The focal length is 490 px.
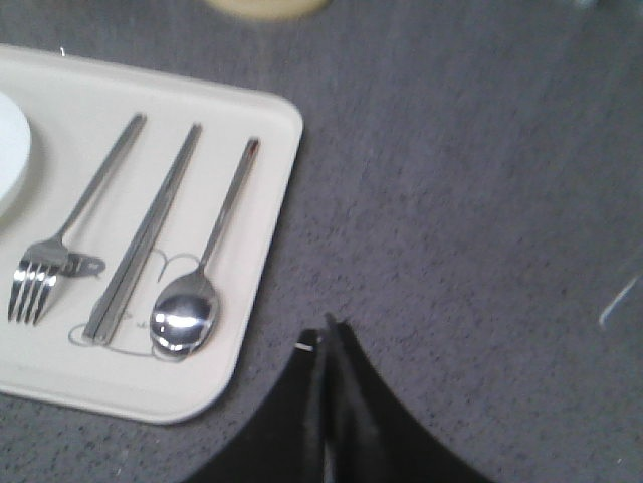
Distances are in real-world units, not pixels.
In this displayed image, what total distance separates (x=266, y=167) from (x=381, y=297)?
0.137m

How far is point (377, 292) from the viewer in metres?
0.320

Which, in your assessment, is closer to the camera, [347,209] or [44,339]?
[44,339]

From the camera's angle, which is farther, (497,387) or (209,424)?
(497,387)

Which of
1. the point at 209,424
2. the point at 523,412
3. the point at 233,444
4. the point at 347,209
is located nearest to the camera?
the point at 233,444

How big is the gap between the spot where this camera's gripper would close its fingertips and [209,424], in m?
0.167

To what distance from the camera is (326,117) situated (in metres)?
0.431

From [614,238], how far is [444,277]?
0.471 ft

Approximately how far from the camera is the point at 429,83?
481 millimetres

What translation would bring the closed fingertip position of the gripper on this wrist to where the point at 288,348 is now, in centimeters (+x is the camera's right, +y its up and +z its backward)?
(-2.0, -3.7, -17.2)

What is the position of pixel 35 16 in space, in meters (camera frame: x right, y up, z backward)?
(-0.271, 0.204, -0.479)

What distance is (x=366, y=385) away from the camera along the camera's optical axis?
0.085 metres

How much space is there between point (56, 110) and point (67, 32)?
117 millimetres

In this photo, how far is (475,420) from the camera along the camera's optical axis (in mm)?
272

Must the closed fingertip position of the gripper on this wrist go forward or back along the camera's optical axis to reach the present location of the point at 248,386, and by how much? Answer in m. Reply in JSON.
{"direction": "forward", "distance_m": 0.155}

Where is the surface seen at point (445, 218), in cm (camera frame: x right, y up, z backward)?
(9.4, 0.8, -36.7)

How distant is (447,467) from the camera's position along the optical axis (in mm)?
63

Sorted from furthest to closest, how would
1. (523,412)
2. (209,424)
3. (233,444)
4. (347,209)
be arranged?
(347,209) > (523,412) > (209,424) > (233,444)

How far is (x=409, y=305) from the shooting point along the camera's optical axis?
31.6 cm

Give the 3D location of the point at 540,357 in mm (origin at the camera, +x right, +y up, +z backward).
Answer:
(134, -77, -301)

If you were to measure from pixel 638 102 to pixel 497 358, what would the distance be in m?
0.354

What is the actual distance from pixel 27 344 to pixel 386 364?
200mm

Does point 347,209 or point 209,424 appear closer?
point 209,424

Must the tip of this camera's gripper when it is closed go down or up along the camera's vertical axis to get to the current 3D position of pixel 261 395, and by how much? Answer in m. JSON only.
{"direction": "down", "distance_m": 0.058}

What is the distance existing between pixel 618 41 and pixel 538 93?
0.172 metres

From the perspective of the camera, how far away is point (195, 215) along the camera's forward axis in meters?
0.344

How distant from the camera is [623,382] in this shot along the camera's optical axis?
29.6 cm
